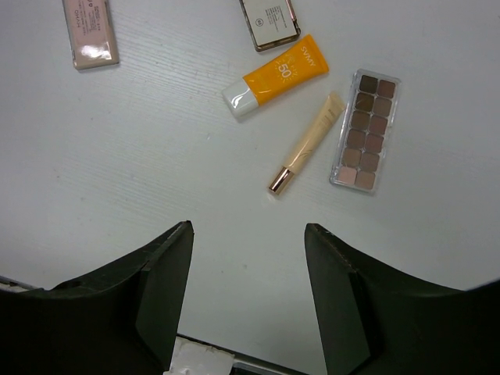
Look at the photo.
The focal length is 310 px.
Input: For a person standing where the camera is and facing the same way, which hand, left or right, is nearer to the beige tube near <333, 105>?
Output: Right.
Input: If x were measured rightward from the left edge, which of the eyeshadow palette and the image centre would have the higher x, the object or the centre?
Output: The object.
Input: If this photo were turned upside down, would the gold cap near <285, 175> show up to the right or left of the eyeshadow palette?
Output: Right.
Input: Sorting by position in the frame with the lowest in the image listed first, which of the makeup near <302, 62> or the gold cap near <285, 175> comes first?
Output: The gold cap.
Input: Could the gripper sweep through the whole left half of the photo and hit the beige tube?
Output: No.
